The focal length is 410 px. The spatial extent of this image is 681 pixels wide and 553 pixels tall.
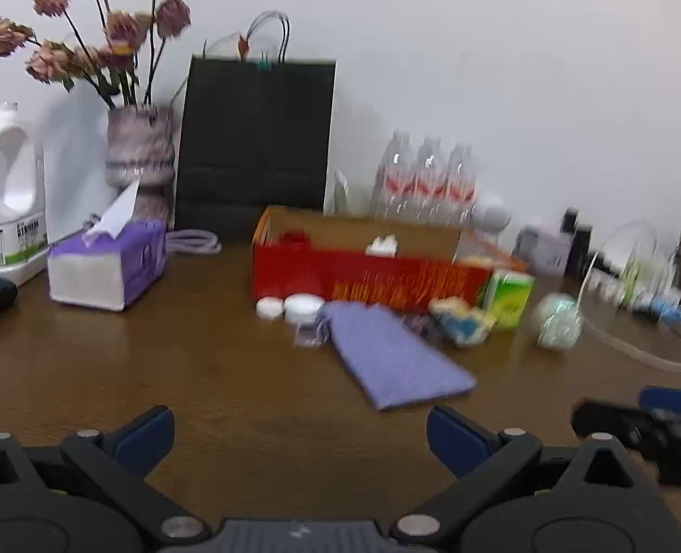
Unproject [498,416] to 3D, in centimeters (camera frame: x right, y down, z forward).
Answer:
(12.6, 10.6, 28.6)

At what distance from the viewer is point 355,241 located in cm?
63.9

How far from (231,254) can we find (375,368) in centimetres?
34.5

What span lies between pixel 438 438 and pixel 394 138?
0.68m

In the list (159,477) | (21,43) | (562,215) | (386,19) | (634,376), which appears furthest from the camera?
(562,215)

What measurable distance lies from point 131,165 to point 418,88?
53.9 centimetres

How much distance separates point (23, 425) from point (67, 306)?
199 mm

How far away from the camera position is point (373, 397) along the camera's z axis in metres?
0.29

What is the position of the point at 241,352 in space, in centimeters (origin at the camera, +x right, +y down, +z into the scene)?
(-8.4, 6.4, 33.2)

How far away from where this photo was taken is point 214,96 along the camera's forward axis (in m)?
0.59

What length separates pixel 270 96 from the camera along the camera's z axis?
60.8cm

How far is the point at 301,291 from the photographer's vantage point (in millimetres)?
426

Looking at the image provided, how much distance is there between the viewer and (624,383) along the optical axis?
35.1 cm

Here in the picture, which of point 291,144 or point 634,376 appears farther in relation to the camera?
point 291,144

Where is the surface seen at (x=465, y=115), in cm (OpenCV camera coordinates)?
(25.2, -32.0, 73.5)

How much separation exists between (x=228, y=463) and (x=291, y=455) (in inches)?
1.52

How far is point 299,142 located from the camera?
63.1 cm

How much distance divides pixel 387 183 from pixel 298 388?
0.51 meters

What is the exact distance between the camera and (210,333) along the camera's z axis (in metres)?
0.36

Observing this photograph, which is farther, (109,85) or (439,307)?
(109,85)

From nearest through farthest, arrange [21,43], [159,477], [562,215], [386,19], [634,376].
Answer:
[159,477] → [634,376] → [21,43] → [386,19] → [562,215]

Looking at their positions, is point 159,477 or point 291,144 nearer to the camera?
point 159,477

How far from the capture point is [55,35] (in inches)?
22.88
